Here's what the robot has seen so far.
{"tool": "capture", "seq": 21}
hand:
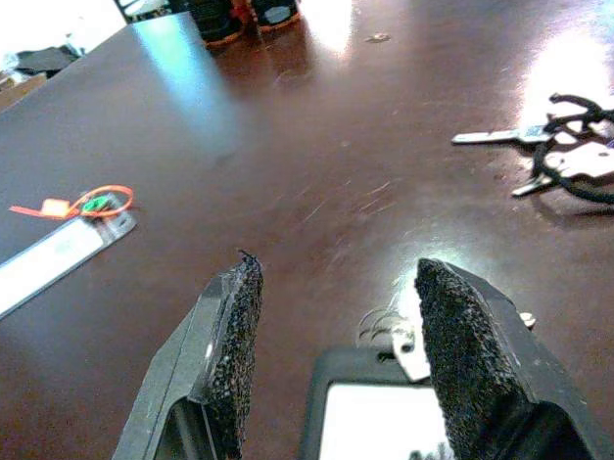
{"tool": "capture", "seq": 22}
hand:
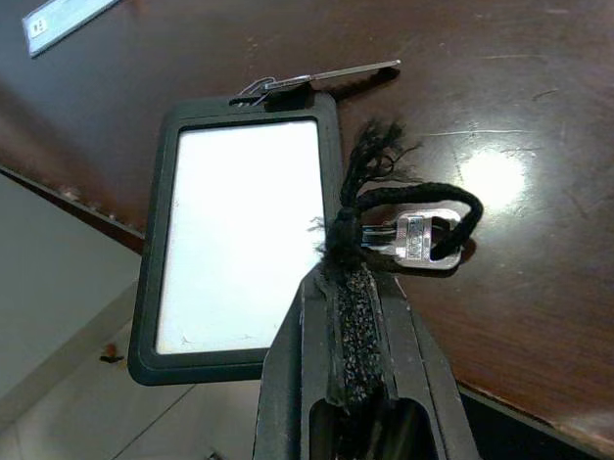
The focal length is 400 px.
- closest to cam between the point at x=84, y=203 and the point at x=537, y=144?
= point at x=537, y=144
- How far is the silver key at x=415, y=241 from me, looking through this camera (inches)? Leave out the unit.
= 5
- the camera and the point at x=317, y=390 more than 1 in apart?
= Yes
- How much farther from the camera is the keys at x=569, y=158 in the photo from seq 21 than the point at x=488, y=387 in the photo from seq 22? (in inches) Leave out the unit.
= 4
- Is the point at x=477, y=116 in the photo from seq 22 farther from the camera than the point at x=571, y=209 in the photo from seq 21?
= No
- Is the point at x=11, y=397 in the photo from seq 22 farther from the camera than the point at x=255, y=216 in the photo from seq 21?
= Yes
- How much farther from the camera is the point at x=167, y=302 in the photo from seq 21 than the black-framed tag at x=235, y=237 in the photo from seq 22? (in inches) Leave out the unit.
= 4
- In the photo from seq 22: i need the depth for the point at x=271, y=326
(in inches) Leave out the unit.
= 4
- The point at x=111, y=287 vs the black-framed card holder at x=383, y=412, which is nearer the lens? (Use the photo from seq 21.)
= black-framed card holder at x=383, y=412
